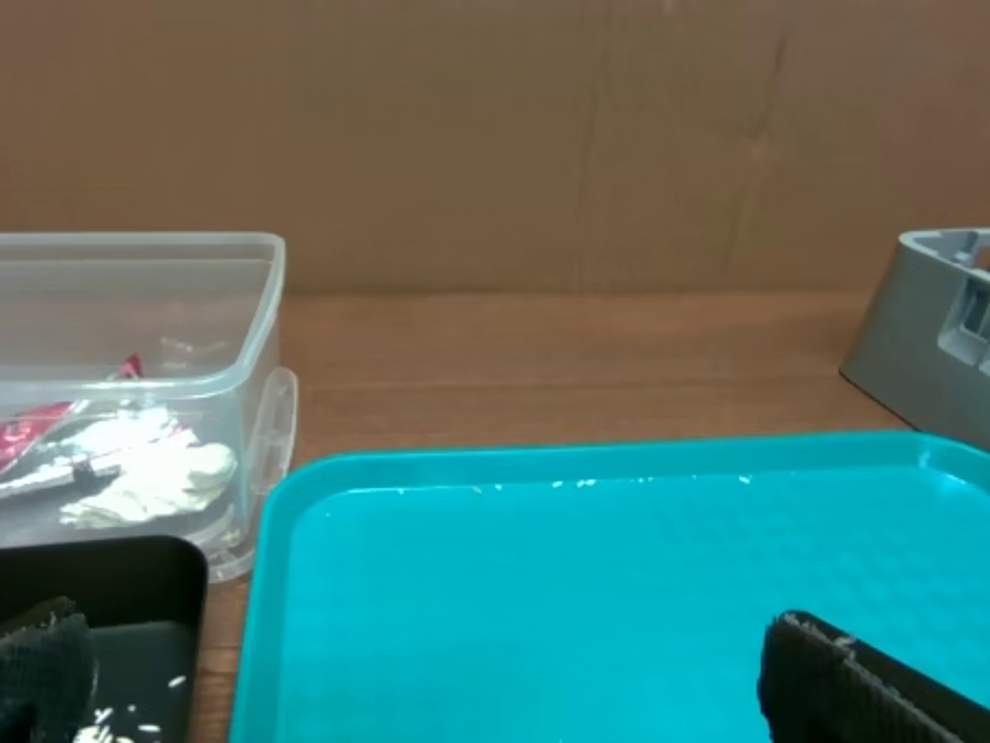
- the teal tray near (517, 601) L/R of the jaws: right
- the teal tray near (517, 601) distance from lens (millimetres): 315
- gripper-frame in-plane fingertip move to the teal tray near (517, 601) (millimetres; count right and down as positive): 40, 151
